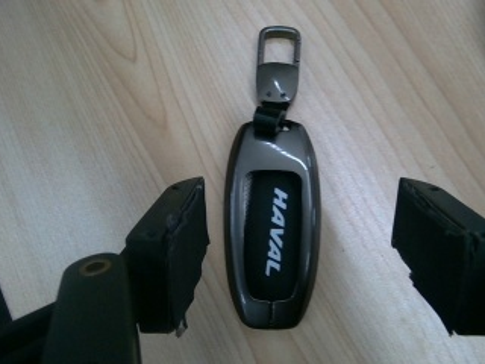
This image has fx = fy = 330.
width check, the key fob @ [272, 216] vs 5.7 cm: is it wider no
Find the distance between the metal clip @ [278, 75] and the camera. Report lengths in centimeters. That's 15.6 cm.
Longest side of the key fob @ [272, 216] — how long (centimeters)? My estimate is 8.0 cm.
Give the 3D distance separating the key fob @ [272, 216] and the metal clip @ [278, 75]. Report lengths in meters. Close to 0.067 m.
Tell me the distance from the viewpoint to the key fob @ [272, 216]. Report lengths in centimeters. Close to 14.3 cm.
